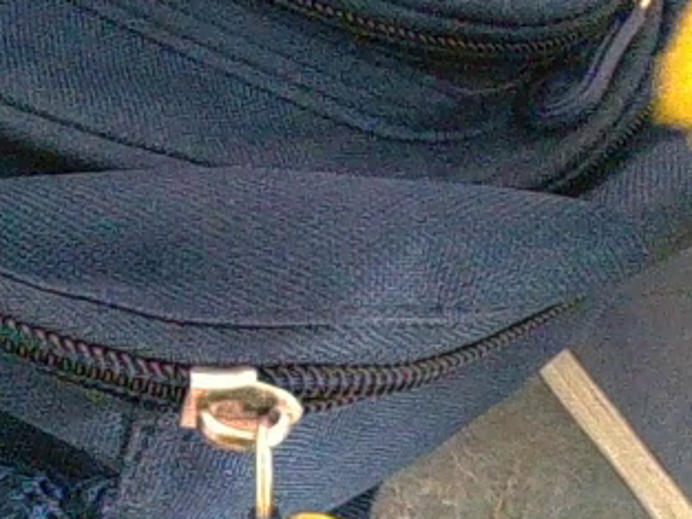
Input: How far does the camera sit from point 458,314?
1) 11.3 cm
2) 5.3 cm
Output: 1)
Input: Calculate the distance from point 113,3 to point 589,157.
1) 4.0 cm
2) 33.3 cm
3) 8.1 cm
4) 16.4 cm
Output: 3)
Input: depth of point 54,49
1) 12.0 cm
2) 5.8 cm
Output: 1)
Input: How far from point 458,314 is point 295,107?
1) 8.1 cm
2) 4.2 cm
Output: 2)
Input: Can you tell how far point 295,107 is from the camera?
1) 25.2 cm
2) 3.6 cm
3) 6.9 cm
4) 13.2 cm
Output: 4)
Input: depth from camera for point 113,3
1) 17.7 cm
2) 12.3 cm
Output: 2)
